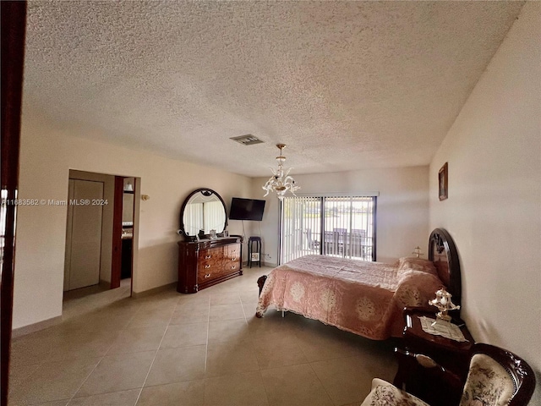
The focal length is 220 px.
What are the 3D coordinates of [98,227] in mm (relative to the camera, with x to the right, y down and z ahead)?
(-3352, 469, 4219)

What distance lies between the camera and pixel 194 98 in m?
1.81

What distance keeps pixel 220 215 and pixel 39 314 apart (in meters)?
3.18

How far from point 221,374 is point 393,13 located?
2.85 m

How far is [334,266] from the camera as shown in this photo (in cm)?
335

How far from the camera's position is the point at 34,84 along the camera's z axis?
64.7 inches

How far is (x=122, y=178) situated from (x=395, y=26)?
4.50 meters

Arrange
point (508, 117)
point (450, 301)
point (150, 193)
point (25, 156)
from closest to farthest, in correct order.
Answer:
point (508, 117), point (450, 301), point (25, 156), point (150, 193)

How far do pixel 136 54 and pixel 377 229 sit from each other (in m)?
4.69

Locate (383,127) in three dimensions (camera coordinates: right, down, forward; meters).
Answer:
(1.22, -0.82, 2.34)

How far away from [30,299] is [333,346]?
3.60m

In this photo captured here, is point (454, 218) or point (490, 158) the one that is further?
point (454, 218)

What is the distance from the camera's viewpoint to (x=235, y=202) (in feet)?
17.4

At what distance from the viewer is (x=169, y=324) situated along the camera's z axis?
2846mm

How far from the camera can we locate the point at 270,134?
2.61 meters

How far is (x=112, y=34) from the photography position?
117 centimetres

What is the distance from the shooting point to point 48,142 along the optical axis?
267 cm

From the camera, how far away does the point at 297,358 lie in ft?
7.41

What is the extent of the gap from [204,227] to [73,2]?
13.3ft

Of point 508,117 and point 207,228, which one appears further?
point 207,228

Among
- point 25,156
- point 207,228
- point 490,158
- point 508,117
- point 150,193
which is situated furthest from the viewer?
point 207,228

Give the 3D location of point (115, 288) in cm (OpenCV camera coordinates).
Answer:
(-292, 160, 408)

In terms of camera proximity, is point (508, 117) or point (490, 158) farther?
point (490, 158)
